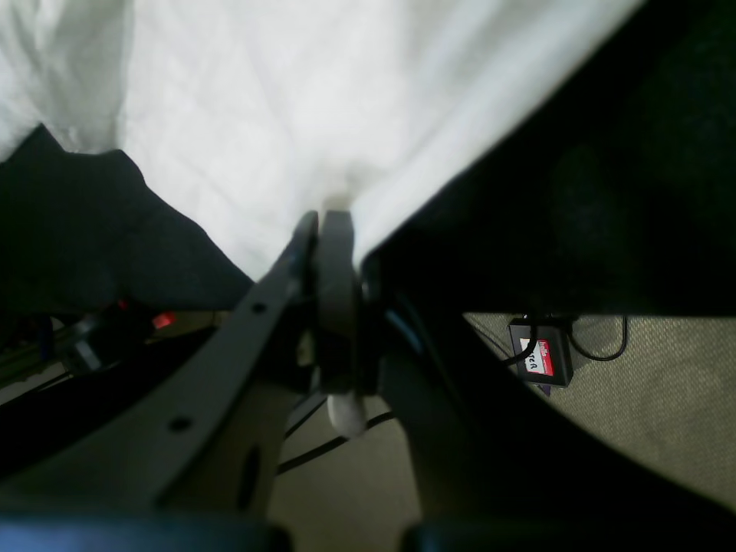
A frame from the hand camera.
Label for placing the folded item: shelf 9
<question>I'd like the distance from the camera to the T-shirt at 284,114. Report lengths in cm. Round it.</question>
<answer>11</answer>
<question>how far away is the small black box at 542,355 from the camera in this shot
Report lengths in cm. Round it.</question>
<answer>84</answer>
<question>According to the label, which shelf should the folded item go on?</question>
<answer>shelf 9</answer>
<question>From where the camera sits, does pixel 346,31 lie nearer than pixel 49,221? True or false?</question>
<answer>true</answer>
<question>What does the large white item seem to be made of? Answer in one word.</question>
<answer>fabric</answer>
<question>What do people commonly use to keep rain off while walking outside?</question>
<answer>an umbrella</answer>
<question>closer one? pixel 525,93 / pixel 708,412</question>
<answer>pixel 525,93</answer>
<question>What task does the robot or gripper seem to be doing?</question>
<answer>handling or folding white cloth</answer>
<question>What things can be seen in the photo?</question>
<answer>white cloth, gripper, black surface, cables, small black box, floor</answer>
